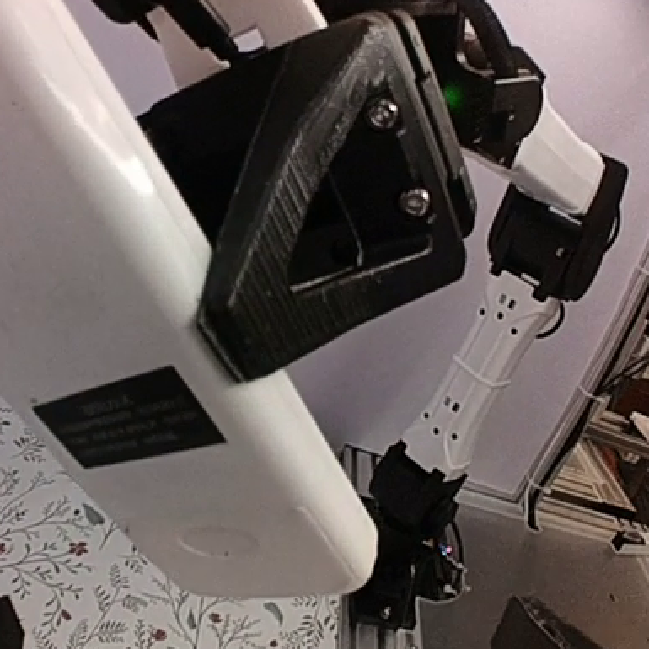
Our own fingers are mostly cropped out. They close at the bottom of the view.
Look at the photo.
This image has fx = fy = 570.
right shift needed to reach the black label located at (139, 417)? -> Nope.
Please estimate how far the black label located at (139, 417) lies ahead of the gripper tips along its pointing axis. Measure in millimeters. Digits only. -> 19
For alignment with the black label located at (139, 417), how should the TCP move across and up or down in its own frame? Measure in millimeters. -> left: 20; up: 36
